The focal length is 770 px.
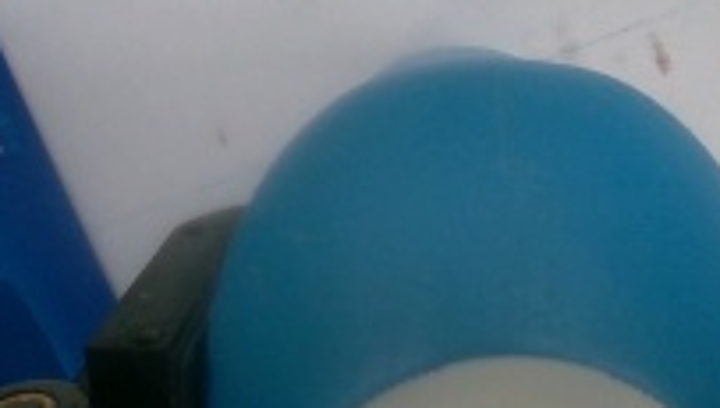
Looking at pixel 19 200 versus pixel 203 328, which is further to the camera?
pixel 19 200

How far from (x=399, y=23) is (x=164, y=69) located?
0.068 m

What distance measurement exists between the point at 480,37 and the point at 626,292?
0.505ft

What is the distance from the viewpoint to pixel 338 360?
0.229ft

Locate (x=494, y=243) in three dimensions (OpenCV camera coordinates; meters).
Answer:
(0.012, 0.004, 0.070)

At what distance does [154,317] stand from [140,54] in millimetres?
157

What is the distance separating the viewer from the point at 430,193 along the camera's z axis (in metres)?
0.072

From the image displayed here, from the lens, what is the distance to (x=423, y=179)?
0.240ft

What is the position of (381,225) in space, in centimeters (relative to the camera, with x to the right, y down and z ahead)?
(0.2, 0.2, 7.2)

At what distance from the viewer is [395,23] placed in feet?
0.702

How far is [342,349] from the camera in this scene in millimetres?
70

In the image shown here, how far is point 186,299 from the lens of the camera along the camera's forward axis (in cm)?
8.3

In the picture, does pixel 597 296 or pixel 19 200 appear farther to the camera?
pixel 19 200

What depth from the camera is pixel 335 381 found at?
2.73 inches

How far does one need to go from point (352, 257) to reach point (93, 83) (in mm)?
174

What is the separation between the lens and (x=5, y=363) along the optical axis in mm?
176

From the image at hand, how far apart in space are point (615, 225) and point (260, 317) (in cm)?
3.5

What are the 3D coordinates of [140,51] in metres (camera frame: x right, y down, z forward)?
(-0.062, -0.043, 0.221)

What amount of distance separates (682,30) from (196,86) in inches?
5.37

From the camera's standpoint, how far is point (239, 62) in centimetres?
21.9
